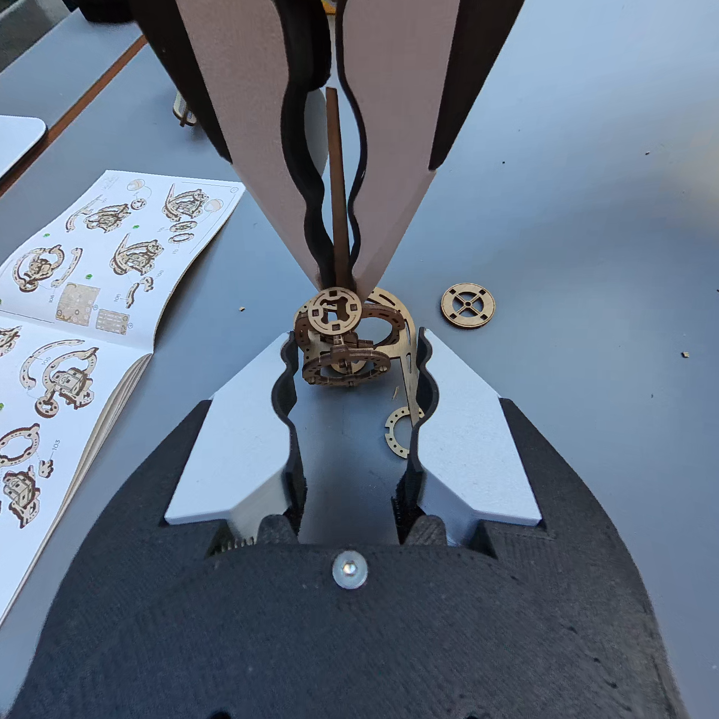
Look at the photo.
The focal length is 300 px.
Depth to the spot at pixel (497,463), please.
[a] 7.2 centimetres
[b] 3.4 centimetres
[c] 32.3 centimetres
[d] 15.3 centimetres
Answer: a
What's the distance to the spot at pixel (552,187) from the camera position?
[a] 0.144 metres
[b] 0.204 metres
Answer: b
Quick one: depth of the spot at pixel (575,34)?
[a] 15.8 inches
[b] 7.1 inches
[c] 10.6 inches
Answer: c
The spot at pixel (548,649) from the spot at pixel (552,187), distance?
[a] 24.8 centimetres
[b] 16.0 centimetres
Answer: a
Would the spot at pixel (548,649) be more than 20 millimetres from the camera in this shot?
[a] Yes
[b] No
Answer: a
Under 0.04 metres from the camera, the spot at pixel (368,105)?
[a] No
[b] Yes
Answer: a
